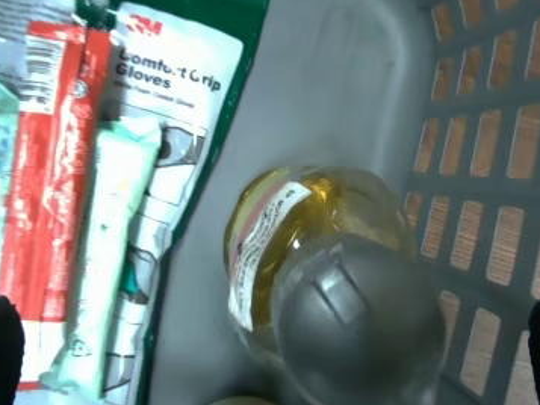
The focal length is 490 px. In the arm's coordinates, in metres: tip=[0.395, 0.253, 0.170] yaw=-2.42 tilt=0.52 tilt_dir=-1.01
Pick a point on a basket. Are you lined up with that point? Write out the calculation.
Basket: at (513, 56)
Going straight down, the gripper lands at: (258, 237)
Offset right in the picture: about 0.093 m
Offset up in the picture: about 0.074 m
Picture right, in the arm's axes = (cos(yaw), sin(yaw)) = (cos(-2.42), sin(-2.42)) = (-0.751, -0.661)
Picture up, in the arm's axes = (-sin(yaw), cos(yaw)) = (0.661, -0.751)
Move = offset right * picture right + offset up * picture up = 0.093 * (-0.751, -0.661) + 0.074 * (0.661, -0.751) = (-0.021, -0.117) m
New position = tip + move = (0.395, 0.253) + (-0.021, -0.117) = (0.374, 0.136) m
Distance to move = sqrt((-0.021)^2 + (-0.117)^2) = 0.119 m
Lined up (within 0.02 m)? 0.119 >= 0.02, so no
